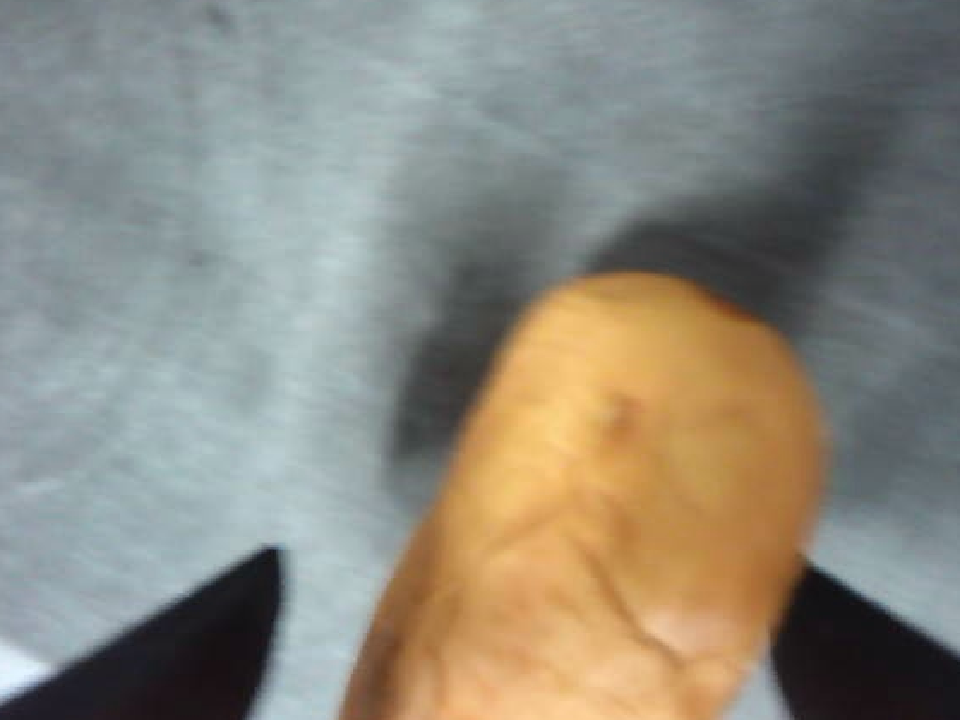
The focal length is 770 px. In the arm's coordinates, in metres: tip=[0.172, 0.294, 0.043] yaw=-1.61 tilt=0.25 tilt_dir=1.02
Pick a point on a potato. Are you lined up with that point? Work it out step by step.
Potato: at (582, 604)
Where the gripper would land: (523, 569)
Offset right in the image ≈ 0.013 m
Offset up in the image ≈ 0.012 m (measured parallel to the ground, though from here the point appears below the landing spot)
Image right, in the arm's axes = (cos(yaw), sin(yaw)) = (cos(-1.61), sin(-1.61)) = (-0.039, -0.999)
Image up, in the arm's axes = (-sin(yaw), cos(yaw)) = (0.999, -0.039)
Move = offset right * image right + offset up * image up = 0.013 * (-0.039, -0.999) + 0.012 * (0.999, -0.039) = (0.011, -0.013) m
Goal = tip + move = (0.172, 0.294) + (0.011, -0.013) = (0.183, 0.281) m
Length of the move = sqrt(0.011^2 + (-0.013)^2) = 0.017 m
Lined up (within 0.02 m)? 0.017 < 0.02, so yes
